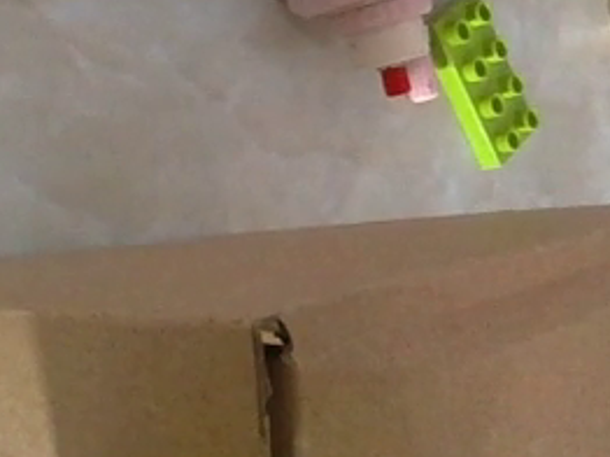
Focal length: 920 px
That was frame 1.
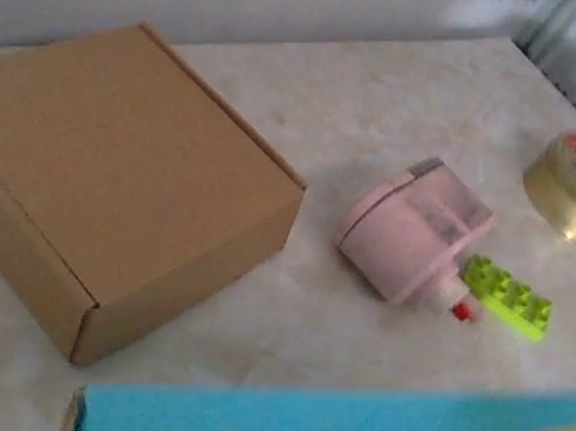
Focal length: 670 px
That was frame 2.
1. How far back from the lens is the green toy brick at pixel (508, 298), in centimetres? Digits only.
44.5
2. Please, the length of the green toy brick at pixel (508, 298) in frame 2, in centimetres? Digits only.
6.7
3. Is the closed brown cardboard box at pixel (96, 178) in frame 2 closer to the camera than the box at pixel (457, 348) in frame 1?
no
